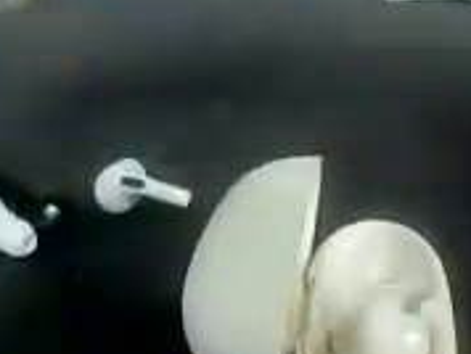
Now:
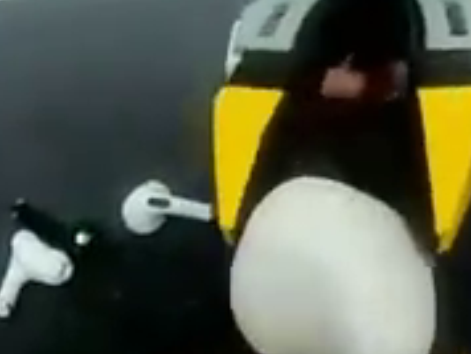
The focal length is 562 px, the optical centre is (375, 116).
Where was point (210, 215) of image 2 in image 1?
[184, 201]
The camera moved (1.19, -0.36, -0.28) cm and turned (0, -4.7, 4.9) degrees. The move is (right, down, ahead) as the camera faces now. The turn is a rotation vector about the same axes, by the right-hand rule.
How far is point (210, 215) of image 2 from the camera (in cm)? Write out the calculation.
In image 1: (184, 201)
Lens distortion: too large to triangulate
Depth by eye ~ 18.6 cm
